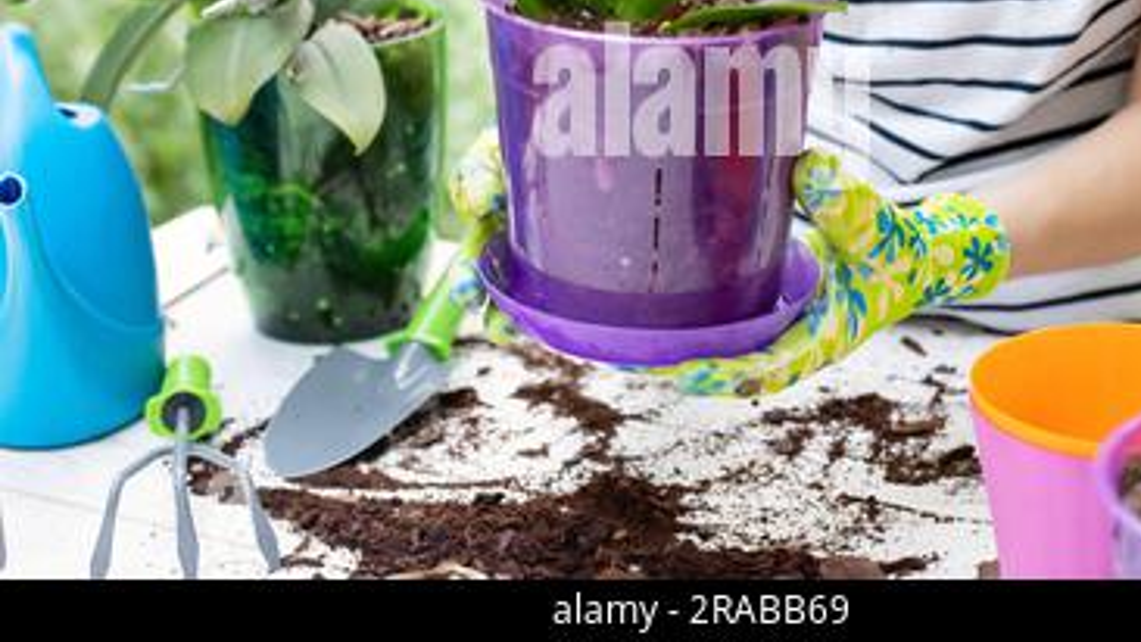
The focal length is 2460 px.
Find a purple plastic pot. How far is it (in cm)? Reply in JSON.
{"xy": [653, 160], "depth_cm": 102.9}
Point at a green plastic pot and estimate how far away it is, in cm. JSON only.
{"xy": [335, 201], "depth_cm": 129.9}
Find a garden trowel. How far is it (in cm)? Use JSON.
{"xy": [369, 384], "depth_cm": 124.3}
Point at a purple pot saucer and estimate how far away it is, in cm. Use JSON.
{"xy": [656, 338], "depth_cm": 105.5}
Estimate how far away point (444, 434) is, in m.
1.212
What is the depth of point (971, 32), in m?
1.362
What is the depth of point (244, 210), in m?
1.307
